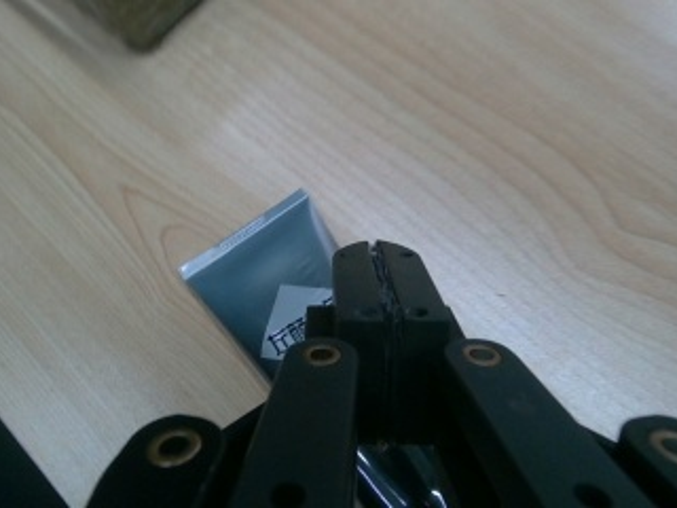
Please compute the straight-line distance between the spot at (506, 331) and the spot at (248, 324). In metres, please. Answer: roughly 0.101 m
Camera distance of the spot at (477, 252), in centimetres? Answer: That's 18.8 cm.
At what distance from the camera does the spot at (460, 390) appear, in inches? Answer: Approximately 2.6 in.
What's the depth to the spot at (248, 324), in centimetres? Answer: 18.4 cm, roughly.
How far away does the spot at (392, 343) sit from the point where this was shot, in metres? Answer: Somewhere near 0.078 m.
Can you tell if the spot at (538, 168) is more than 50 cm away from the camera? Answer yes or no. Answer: No
